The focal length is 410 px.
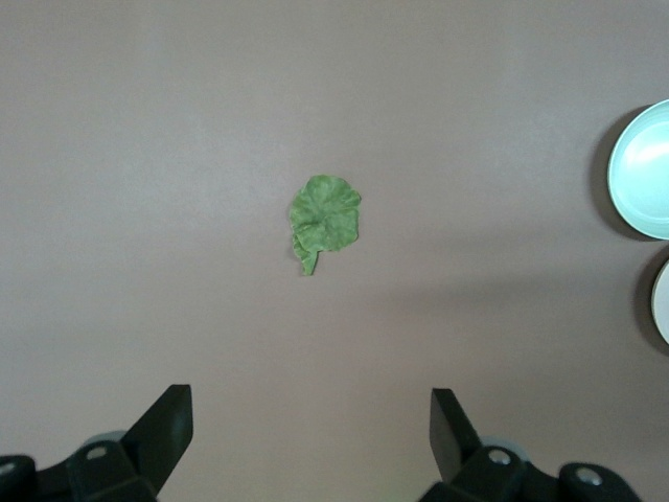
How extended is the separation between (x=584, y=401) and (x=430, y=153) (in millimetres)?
460

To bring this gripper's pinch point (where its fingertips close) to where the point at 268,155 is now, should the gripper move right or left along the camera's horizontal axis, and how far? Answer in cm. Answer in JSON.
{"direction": "left", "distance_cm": 9.2}

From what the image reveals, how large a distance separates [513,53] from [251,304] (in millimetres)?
531

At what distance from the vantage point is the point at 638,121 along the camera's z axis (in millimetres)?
565

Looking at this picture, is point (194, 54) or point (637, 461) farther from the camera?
point (637, 461)

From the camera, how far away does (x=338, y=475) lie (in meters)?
0.659

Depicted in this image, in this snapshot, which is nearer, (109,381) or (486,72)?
(486,72)

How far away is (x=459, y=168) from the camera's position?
594mm

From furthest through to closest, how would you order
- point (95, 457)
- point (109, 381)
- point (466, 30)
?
1. point (109, 381)
2. point (466, 30)
3. point (95, 457)

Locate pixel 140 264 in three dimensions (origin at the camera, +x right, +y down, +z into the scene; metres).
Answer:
(-0.303, 0.013, 0.621)

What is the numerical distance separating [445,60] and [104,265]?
59.5 cm

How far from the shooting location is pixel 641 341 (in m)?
0.622

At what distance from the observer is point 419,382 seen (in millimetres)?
636

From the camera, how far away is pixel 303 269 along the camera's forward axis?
0.614 meters

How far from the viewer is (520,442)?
0.646m

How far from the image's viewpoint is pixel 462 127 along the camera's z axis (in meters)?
0.586

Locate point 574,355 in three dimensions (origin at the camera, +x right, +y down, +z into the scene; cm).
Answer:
(36.9, 15.5, 62.6)

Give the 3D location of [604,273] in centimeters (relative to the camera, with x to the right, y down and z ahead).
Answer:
(40.5, 2.7, 61.0)

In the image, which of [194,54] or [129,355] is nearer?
[194,54]

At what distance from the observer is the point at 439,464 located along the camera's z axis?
13.6 cm

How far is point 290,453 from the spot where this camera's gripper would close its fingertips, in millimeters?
560

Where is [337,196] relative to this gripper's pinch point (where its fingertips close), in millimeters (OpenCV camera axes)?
(9, -150, 434)

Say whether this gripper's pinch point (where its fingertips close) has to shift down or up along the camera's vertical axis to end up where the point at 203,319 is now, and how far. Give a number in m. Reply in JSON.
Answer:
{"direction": "down", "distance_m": 0.037}

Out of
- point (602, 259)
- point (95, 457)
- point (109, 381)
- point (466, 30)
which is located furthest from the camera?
point (109, 381)

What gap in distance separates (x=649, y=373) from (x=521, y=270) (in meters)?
0.266

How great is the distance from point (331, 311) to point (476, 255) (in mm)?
234

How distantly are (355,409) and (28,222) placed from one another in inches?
22.99
